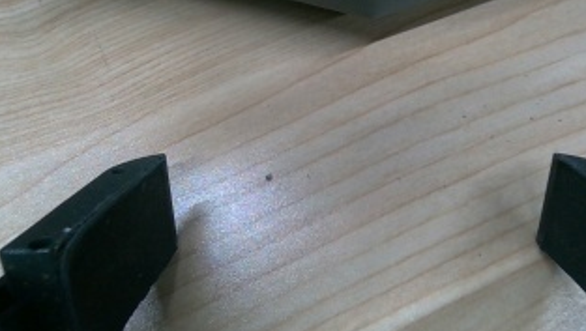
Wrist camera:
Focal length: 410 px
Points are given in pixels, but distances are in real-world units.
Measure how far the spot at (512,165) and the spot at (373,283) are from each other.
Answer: 6cm
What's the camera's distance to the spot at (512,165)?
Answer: 13cm
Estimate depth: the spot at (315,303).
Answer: 11cm
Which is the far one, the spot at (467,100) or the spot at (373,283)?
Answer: The spot at (467,100)
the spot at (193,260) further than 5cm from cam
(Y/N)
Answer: Y
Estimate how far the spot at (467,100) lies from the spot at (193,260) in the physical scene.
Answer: 11cm
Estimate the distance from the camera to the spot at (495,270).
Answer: 12cm
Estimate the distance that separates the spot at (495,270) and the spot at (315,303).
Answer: 6cm
